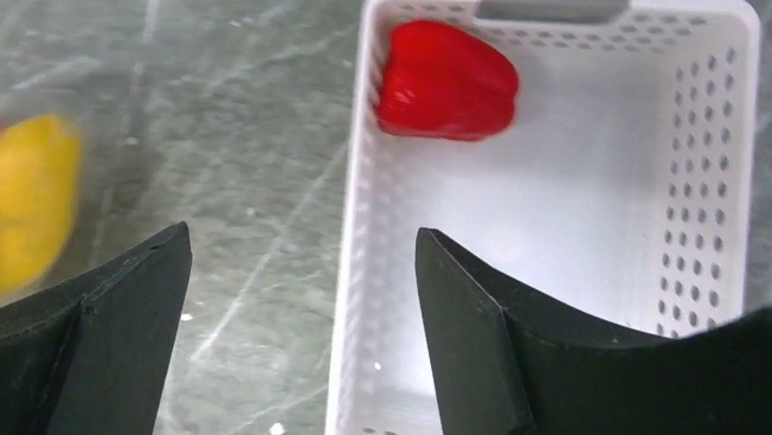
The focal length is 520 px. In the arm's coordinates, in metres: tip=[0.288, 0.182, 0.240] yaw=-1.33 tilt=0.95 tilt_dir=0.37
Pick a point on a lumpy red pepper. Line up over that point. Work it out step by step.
Lumpy red pepper: pixel (451, 80)
Spot straight below the gripper: (360, 223)
Gap right in the image ≈ 0.055 m
Gap up in the image ≈ 0.085 m
Image right, in the arm's axes = (cos(yaw), sin(yaw)) = (cos(-1.33), sin(-1.33)) = (0.238, -0.971)
Image up, in the arm's axes = (-sin(yaw), cos(yaw)) = (0.971, 0.238)
Move = gap right · image right + gap up · image up = 0.055 · (0.238, -0.971) + 0.085 · (0.971, 0.238) = (0.096, -0.033) m
Goal = tip + move = (0.288, 0.182) + (0.096, -0.033) = (0.384, 0.149) m
Length of the move = √(0.096² + (-0.033)²) = 0.102 m
Lined up before the move (within 0.02 m)? 0.102 ≥ 0.02, so no
